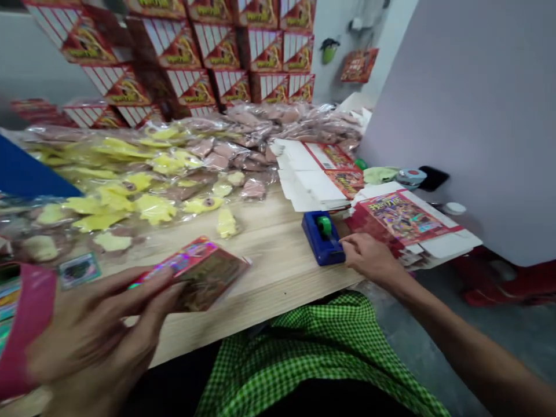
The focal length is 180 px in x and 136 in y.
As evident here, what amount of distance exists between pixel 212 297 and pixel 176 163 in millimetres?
445

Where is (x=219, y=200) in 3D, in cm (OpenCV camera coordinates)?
(-16.6, -3.1, 54.5)

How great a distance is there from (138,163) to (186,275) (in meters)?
0.574

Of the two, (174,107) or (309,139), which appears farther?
(174,107)

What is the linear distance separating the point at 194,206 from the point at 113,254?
0.213m

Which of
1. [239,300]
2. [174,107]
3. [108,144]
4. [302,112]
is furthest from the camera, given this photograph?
[174,107]

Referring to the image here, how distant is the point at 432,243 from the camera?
11.64 inches

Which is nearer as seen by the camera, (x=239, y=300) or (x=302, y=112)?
(x=239, y=300)

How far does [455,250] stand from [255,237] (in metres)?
0.396

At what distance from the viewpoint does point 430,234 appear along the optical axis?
1.010 feet

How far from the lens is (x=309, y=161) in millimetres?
542

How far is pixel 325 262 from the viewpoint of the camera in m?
0.366

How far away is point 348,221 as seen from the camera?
46.2 centimetres

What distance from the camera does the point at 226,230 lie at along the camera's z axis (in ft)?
1.503

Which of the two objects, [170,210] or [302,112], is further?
[302,112]

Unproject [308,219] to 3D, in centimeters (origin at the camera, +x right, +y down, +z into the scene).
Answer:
(7.3, 3.5, 42.9)

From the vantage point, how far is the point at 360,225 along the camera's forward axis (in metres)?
0.406

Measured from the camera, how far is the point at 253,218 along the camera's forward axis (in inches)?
20.44

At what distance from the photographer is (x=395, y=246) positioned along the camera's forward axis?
0.325m

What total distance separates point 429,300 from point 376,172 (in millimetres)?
449

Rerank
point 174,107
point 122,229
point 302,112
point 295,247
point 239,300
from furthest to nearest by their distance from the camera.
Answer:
point 174,107
point 302,112
point 122,229
point 295,247
point 239,300

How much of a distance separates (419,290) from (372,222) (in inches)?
7.12

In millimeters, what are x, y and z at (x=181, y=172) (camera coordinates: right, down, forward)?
(-268, -134, 543)
